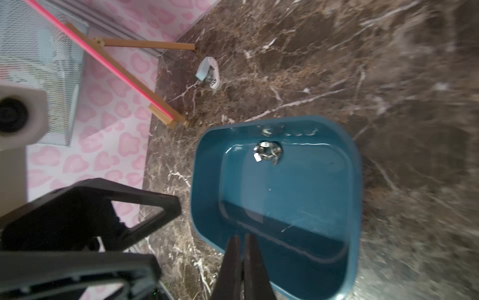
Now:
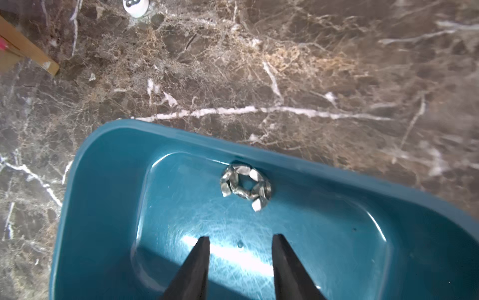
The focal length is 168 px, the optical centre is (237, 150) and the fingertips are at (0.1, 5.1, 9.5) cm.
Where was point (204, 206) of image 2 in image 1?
[249, 170]
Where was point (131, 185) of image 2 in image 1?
[216, 165]
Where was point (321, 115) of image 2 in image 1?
[303, 102]
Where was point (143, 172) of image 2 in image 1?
[220, 159]
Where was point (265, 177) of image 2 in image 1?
[277, 144]
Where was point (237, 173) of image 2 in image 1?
[262, 146]
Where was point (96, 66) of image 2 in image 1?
[202, 117]
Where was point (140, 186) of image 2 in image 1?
[220, 166]
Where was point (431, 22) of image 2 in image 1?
[357, 26]
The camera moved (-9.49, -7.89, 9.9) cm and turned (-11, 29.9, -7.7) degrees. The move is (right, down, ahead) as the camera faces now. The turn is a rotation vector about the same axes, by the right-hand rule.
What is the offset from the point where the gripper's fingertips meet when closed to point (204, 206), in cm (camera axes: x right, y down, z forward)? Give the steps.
Match in image 1: (249, 170)
Lens distortion: small
Without the rotation = (249, 170) rotated by (11, -29.9, 7.7) degrees = (155, 132)
Shift in y = 132 - 206 = -74 px
Pixels from centre = 132 - 150 = -18 px
Depth = (focal length * move down - pixels from centre * move ahead) / shift = (168 * (-7.89) - (-18) * 9.9) / (-74) = (-1325.52 - (-178.2)) / (-74) = -1147.32 / (-74) = 15.5 cm
Right of the camera: about -3.0 cm
Down from the camera: about 4.8 cm
Offset = (right, down, depth) - fingertips = (-3.0, 4.8, 15.5) - (0.1, 5.1, 9.5) = (-3.1, -0.3, 6.0) cm
Between the fingers? no
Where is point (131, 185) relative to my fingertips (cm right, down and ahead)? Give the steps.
Match in image 1: (216, 165)
Lens distortion: small
Without the rotation = (216, 165) rotated by (11, -29.9, 7.7) degrees = (110, 121)
Shift in y = 121 - 185 = -64 px
Pixels from centre = 121 - 150 = -29 px
Depth = (focal length * move down - pixels from centre * move ahead) / shift = (168 * (-7.89) - (-29) * 9.9) / (-64) = (-1325.52 - (-287.1)) / (-64) = -1038.42 / (-64) = 16.2 cm
Right of the camera: about -10.2 cm
Down from the camera: about 3.1 cm
Offset = (right, down, depth) - fingertips = (-10.2, 3.1, 16.2) - (0.1, 5.1, 9.5) = (-10.3, -2.0, 6.7) cm
Between the fingers? no
